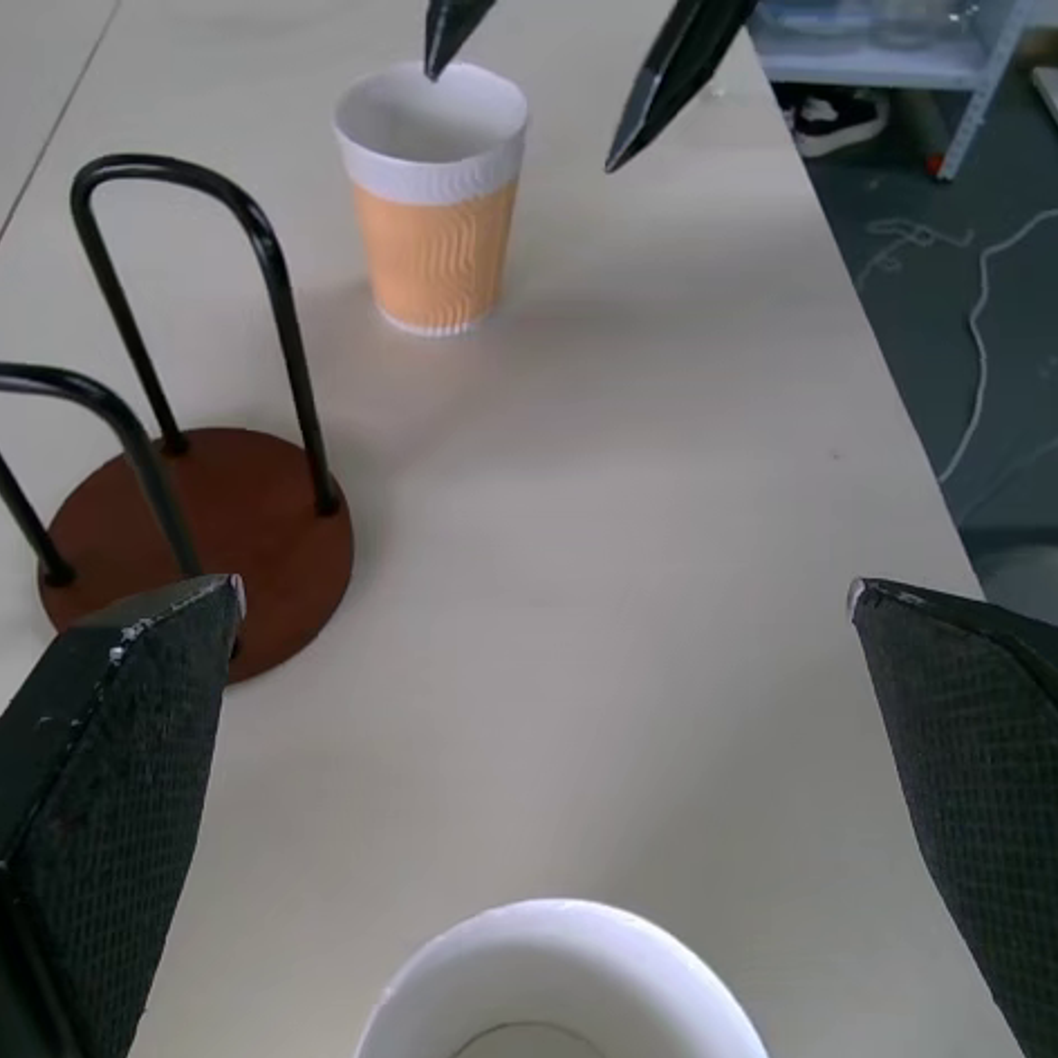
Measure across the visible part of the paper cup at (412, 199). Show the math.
Real span: about 5.7 cm
Opposite edges: (355, 199), (514, 199)
Span in the image = 514 - 355 = 159 px
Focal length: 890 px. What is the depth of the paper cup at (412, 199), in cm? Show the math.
Depth = focal length * real span / span in the image = 890 * 5.7 / 159 = 31.9 cm
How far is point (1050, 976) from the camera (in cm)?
6.8
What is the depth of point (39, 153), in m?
0.427
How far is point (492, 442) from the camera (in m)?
0.324
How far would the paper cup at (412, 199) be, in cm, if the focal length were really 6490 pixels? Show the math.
Depth = focal length * real span / span in the image = 6490 * 5.7 / 159 = 232.7 cm
